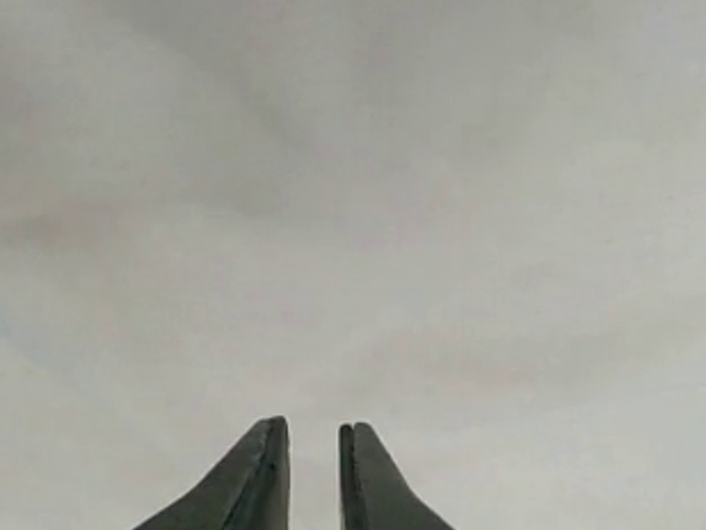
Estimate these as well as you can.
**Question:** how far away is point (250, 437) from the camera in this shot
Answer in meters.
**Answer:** 0.130

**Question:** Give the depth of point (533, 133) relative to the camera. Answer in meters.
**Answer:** 0.184

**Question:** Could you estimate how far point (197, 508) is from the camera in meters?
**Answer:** 0.100

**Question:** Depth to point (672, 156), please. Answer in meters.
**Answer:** 0.193

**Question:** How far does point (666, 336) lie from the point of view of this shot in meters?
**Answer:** 0.239

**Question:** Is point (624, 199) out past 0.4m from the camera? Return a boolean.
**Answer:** False

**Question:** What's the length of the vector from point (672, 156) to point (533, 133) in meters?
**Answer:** 0.033

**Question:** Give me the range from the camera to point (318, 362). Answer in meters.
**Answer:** 0.234

